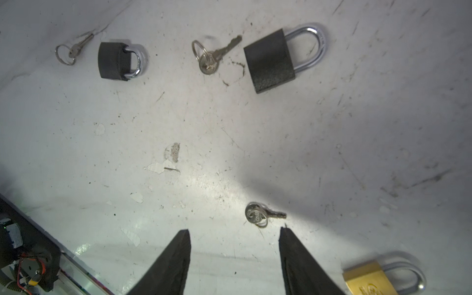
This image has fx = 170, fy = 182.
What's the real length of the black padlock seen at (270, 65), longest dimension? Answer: Measured end to end, the black padlock seen at (270, 65) is approximately 0.052 m.
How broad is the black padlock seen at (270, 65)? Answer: For the black padlock seen at (270, 65), the width is 0.030 m.
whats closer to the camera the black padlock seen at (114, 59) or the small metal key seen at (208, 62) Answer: Measured from the camera, the closer of the black padlock seen at (114, 59) and the small metal key seen at (208, 62) is the small metal key.
